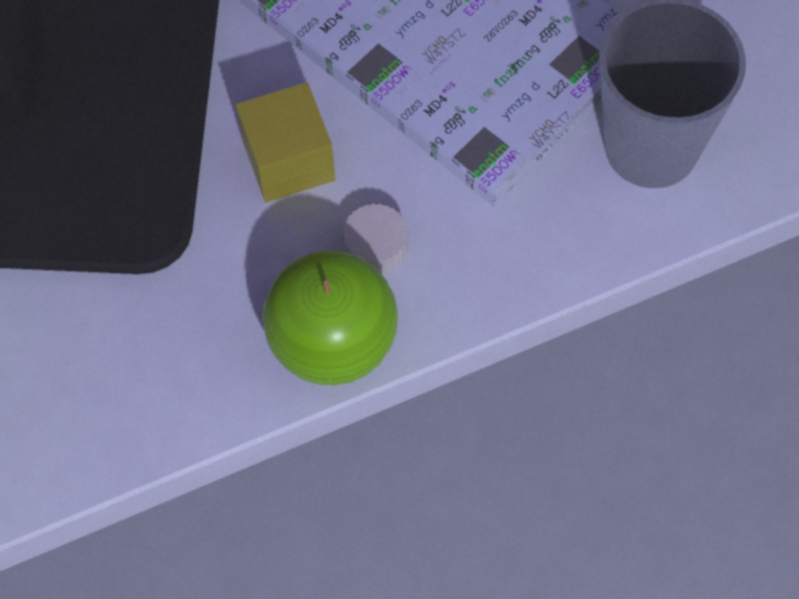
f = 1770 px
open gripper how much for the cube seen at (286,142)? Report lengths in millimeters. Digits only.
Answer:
41
